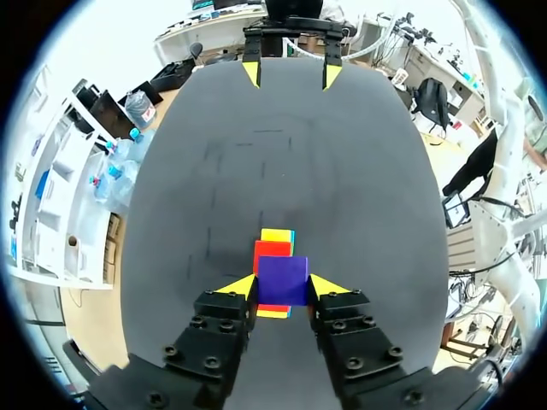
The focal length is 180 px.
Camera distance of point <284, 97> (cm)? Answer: The depth is 36.8cm.
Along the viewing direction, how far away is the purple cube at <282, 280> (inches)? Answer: It's about 4.3in away.
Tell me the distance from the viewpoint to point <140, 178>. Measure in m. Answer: Point <140, 178> sits about 0.310m away.
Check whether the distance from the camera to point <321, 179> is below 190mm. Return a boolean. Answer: False
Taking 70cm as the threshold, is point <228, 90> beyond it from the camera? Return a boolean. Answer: False
